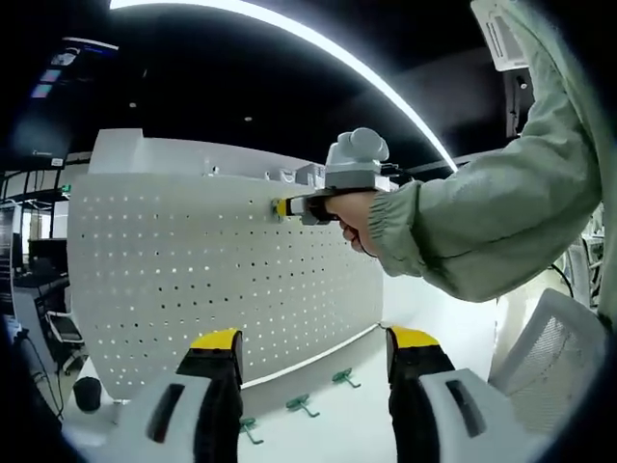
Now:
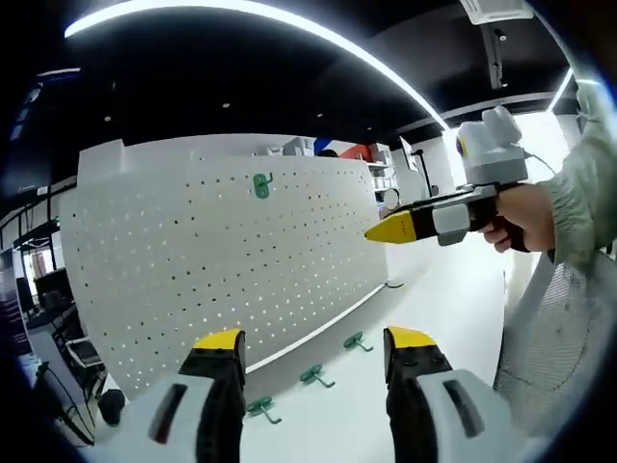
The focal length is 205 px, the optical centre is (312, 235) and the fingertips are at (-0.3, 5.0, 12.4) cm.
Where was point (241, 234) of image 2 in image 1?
[247, 259]
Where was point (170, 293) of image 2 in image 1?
[169, 302]
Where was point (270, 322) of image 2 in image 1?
[263, 347]
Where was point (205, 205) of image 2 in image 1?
[217, 221]
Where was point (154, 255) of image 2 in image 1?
[160, 260]
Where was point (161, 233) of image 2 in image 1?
[170, 241]
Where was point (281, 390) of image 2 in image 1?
[264, 413]
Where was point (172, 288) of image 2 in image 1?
[172, 297]
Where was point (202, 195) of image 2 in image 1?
[216, 210]
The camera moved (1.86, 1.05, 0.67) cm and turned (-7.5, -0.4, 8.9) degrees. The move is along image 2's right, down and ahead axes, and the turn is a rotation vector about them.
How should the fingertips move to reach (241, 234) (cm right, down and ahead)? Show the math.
In image 1: (247, 259)
Lens distortion: too large to triangulate
Estimated depth ≈ 31.5 cm
Right of the camera ≈ -11.4 cm
Down from the camera ≈ -0.2 cm
Offset = (right, down, depth) - fingertips = (-11.4, -0.2, 31.5) - (-0.3, 5.0, 12.4) = (-11.1, -5.2, 19.1) cm
Between the fingers? no
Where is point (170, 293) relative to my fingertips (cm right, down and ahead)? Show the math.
In image 1: (169, 302)
Lens distortion: too large to triangulate
Estimated depth ≈ 23.5 cm
Right of the camera ≈ -20.6 cm
Down from the camera ≈ 8.4 cm
Offset = (right, down, depth) - fingertips = (-20.6, 8.4, 23.5) - (-0.3, 5.0, 12.4) = (-20.3, 3.4, 11.1) cm
Between the fingers? no
